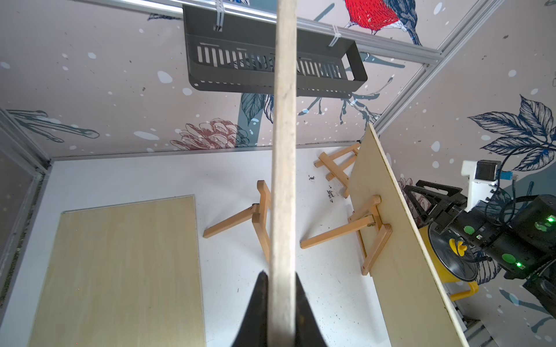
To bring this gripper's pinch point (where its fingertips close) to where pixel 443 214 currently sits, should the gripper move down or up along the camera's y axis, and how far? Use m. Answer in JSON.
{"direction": "down", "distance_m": 0.031}

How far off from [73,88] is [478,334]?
1.28m

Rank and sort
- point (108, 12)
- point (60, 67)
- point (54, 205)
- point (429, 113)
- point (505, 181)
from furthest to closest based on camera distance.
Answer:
point (429, 113) → point (505, 181) → point (54, 205) → point (60, 67) → point (108, 12)

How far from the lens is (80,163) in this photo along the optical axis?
0.55 m

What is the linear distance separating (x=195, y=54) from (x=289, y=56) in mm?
385

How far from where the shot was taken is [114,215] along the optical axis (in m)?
0.50

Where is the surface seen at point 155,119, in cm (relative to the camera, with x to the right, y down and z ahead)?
(-35.4, -13.8, 57.3)

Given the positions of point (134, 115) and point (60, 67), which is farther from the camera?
point (134, 115)

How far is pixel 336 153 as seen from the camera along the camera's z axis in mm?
848

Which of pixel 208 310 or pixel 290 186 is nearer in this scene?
pixel 290 186

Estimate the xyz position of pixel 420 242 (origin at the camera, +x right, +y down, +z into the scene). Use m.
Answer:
(0.239, 0.114, 0.325)

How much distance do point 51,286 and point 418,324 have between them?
2.386 feet

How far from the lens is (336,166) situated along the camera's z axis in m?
0.76

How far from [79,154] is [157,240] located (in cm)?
36.2

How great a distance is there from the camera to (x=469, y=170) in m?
0.36

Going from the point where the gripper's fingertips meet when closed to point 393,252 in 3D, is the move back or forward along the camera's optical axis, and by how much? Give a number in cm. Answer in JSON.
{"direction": "forward", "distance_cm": 32.5}

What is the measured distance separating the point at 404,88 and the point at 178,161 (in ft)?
2.91

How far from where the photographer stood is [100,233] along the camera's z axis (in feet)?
1.56

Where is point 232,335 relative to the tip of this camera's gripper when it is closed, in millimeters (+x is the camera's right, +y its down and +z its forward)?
(-101, 303, 348)

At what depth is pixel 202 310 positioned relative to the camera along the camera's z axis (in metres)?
0.45

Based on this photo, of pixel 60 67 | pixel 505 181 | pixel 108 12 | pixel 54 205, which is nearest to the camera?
pixel 108 12

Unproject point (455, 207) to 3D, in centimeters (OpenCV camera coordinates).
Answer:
(33.1, 6.5, 36.2)

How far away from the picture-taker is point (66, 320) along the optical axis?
38.4cm

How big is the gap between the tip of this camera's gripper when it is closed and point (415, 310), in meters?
0.42

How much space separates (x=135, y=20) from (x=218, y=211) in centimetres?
45.6

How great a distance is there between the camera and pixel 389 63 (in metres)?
0.66

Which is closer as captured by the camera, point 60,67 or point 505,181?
point 60,67
